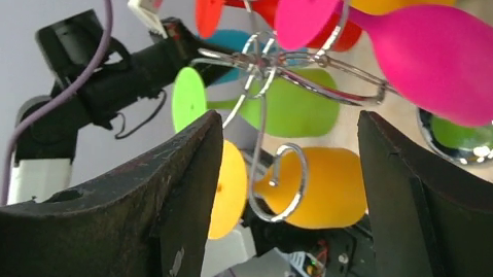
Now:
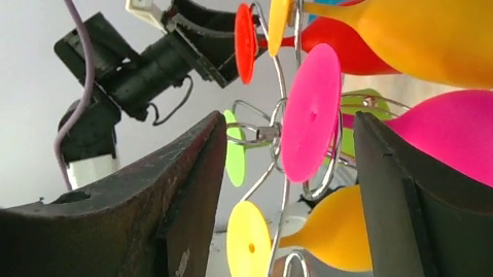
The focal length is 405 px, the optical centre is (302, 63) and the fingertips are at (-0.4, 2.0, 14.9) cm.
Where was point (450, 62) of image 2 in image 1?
out of view
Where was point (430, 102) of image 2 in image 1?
[405, 9]
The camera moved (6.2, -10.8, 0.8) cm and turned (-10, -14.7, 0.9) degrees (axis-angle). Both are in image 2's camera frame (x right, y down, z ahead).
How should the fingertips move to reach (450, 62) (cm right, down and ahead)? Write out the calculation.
Match in image 1: out of view, so can't triangulate
Depth ≈ 27.3 cm
Right of the camera = (x - centre x) · depth / focal length = (450 - 302) · 27.3 / 405 = 10.0 cm
Down from the camera = (y - centre y) · depth / focal length = (62 - 63) · 27.3 / 405 = -0.1 cm
Offset = (right, down, depth) - fingertips = (10.0, -0.1, 27.3) - (-0.4, 2.0, 14.9) = (10.4, -2.1, 12.4) cm
If I closed now, would that point be between the fingertips? no
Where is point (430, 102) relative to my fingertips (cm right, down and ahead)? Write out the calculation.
Match in image 1: (405, 9)
Lens distortion: small
Corrected for the turn = (405, 9) rotated by (10, 14.7, -0.9) degrees = (532, -79)
Disparity in y = -79 - 102 = -181 px
Pixels from centre = -79 - 63 = -142 px
Depth = (focal length · move down - pixels from centre · move ahead) / disparity = (405 · (-10.8) - (-142) · 0.8) / (-181) = (-4374 - (-113.6)) / (-181) = -4260.4 / (-181) = 23.5 cm
Right of the camera = (x - centre x) · depth / focal length = (430 - 302) · 23.5 / 405 = 7.4 cm
Down from the camera = (y - centre y) · depth / focal length = (102 - 63) · 23.5 / 405 = 2.3 cm
Offset = (right, down, depth) - fingertips = (7.4, 2.3, 23.5) - (-0.4, 2.0, 14.9) = (7.8, 0.3, 8.6) cm
If I closed now, would that point be between the fingertips? no
